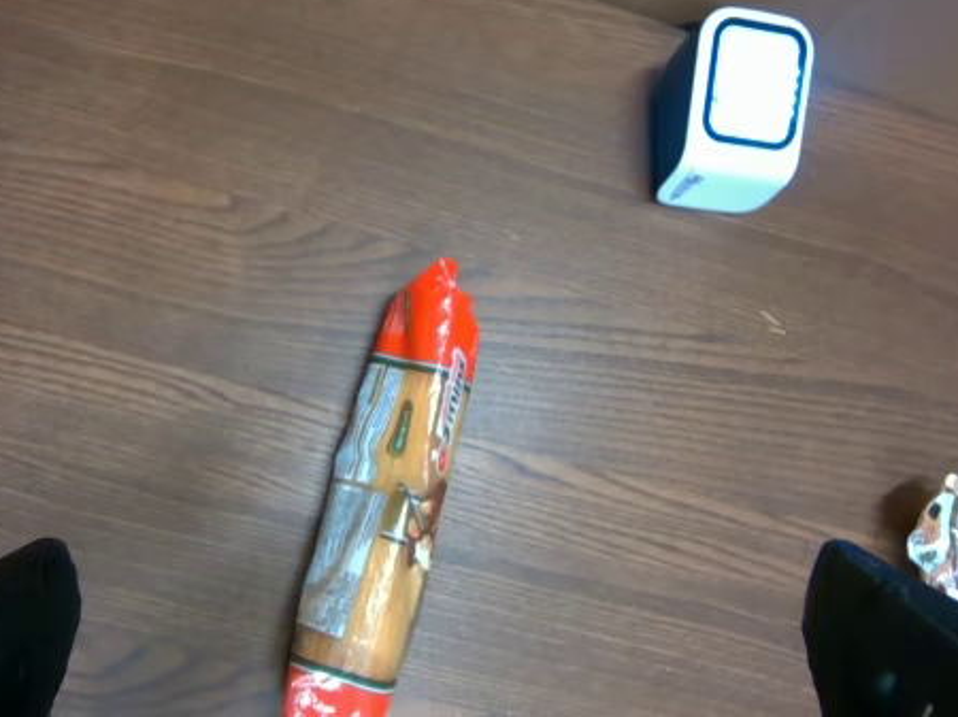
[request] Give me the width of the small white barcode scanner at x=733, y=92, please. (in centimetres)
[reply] Around 10.4 cm, I'd say.
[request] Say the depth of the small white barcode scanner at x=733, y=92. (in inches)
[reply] 18.7 in or so.
